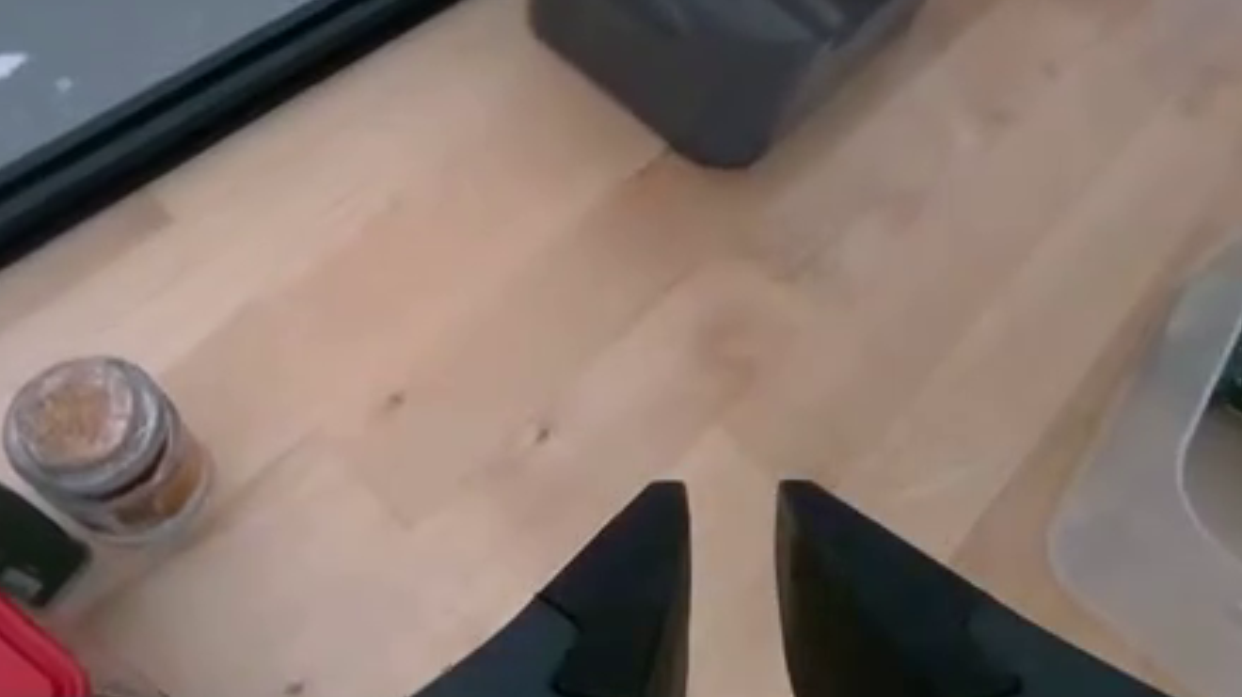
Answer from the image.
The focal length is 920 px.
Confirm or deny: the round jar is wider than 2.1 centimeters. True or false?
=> true
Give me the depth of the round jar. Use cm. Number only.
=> 23.3
